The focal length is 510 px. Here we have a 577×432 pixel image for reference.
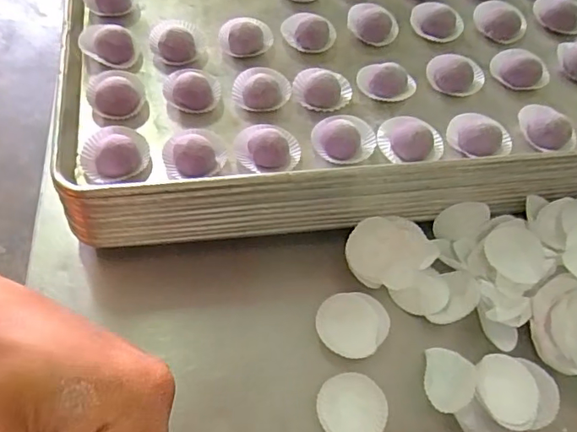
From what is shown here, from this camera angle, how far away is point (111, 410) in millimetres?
152

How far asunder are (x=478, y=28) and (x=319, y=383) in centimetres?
45.3

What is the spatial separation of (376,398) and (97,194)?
11.72 inches

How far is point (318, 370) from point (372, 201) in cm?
16.9

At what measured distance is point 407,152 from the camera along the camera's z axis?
48.8 centimetres

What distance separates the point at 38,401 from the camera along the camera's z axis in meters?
0.147

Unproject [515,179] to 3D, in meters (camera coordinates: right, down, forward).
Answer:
(0.224, -0.037, 0.514)

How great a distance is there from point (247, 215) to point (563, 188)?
1.092 feet

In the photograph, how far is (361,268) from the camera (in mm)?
522

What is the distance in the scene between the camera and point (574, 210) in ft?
1.789

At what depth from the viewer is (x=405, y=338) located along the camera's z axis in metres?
0.504

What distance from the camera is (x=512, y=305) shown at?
1.688 feet

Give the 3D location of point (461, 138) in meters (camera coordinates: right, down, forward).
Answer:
(0.173, -0.078, 0.518)

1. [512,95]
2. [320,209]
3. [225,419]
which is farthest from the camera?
[512,95]

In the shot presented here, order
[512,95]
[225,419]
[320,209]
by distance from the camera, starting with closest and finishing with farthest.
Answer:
[225,419] < [320,209] < [512,95]

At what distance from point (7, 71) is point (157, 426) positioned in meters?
1.908

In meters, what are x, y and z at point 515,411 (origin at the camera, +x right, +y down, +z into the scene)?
(0.201, 0.173, 0.468)

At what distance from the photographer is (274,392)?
46.9 cm

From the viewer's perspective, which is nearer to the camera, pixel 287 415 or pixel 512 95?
pixel 287 415

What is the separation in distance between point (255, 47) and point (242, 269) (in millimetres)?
238

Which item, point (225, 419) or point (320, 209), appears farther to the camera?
point (320, 209)

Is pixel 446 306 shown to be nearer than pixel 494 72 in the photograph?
Yes

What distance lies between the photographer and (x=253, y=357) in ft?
1.588
